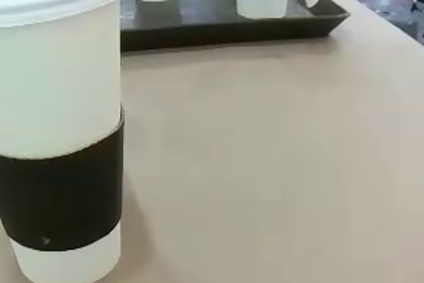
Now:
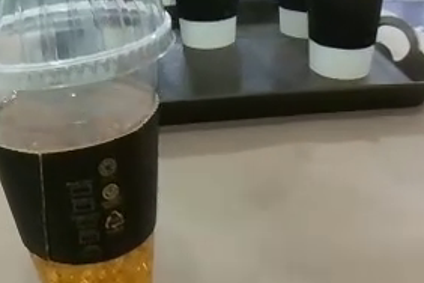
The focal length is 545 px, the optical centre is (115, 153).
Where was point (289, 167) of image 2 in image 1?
[215, 74]
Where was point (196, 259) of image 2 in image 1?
[145, 126]
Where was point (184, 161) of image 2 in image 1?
[136, 73]
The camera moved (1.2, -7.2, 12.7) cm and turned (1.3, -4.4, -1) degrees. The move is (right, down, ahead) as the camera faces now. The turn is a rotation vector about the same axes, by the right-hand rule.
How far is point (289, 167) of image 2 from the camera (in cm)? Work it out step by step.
Same point in image 1: (215, 74)
Lens distortion: too large to triangulate
Estimated depth: about 37.9 cm
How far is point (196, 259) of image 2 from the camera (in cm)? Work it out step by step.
Same point in image 1: (145, 126)
Lens distortion: small
Corrected for the turn = (145, 126) rotated by (-1.3, 4.4, 1) degrees = (188, 139)
Parallax in y = 139 - 259 = -120 px
Pixels from centre = 139 - 153 = -14 px
Depth = (focal length * move down - pixels from centre * move ahead) / parallax = (545 * (-7.2) - (-14) * 12.7) / (-120) = (-3924 - (-177.8)) / (-120) = -3746.2 / (-120) = 31.2 cm
